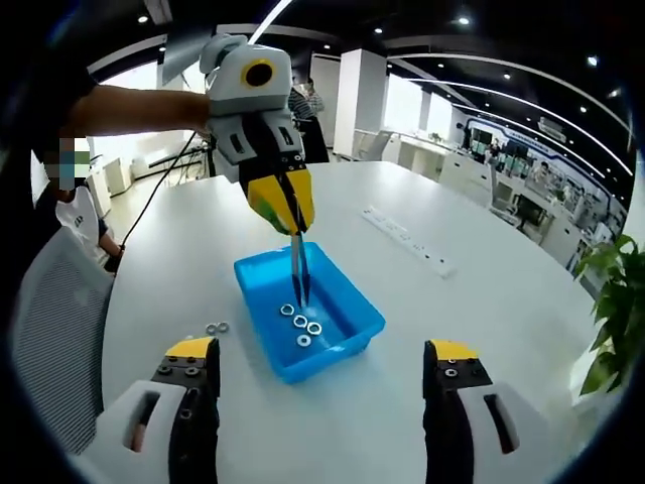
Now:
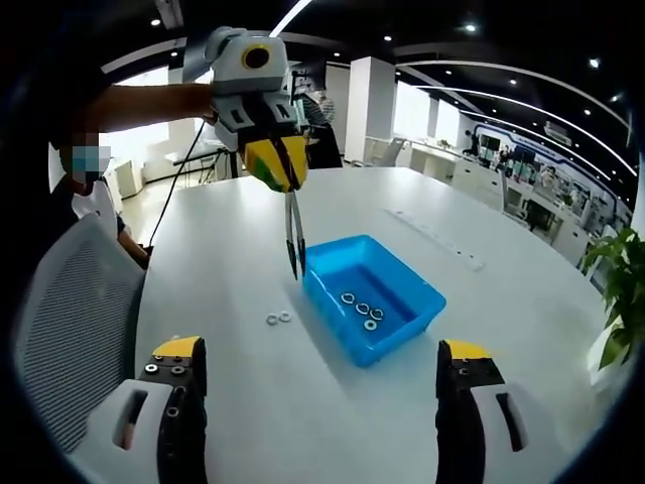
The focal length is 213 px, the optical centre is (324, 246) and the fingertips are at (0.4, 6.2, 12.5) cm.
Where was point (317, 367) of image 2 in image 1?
[249, 379]
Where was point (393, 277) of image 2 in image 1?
[336, 290]
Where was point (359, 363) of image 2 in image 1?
[284, 380]
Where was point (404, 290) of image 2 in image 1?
[346, 305]
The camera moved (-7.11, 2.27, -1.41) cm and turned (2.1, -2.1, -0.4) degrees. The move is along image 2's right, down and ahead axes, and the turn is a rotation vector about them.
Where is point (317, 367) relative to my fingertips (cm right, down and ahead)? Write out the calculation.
Match in image 1: (249, 379)
Lens distortion: too large to triangulate
Estimated depth ≈ 19.7 cm
Right of the camera ≈ -0.7 cm
Down from the camera ≈ 12.6 cm
Offset = (right, down, depth) − fingertips = (-0.7, 12.6, 19.7) − (0.4, 6.2, 12.5) = (-1.1, 6.4, 7.2) cm
Between the fingers? no
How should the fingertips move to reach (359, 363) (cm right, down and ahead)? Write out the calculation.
Match in image 1: (284, 380)
Lens distortion: too large to triangulate
Estimated depth ≈ 19.6 cm
Right of the camera ≈ 3.6 cm
Down from the camera ≈ 12.2 cm
Offset = (right, down, depth) − fingertips = (3.6, 12.2, 19.6) − (0.4, 6.2, 12.5) = (3.2, 6.0, 7.1) cm
Between the fingers? no
